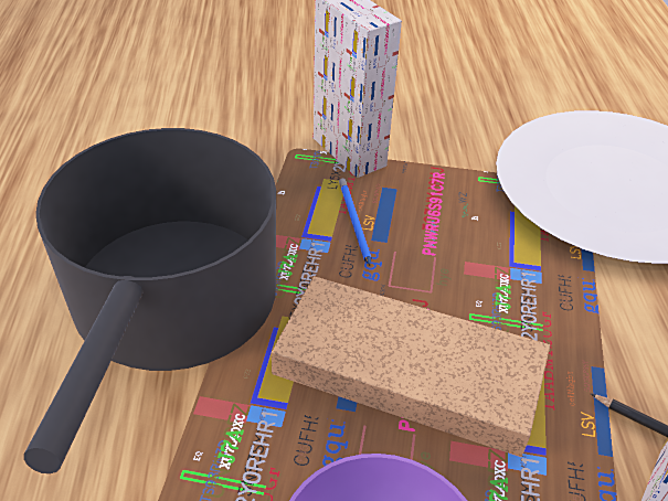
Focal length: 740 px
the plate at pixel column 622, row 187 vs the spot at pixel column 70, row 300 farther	The plate at pixel column 622, row 187.
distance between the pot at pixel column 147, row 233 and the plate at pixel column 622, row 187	51.3 cm.
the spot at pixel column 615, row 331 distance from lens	67.6 cm.
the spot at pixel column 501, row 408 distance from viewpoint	57.2 cm.
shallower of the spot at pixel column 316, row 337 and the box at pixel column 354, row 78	The spot at pixel column 316, row 337.
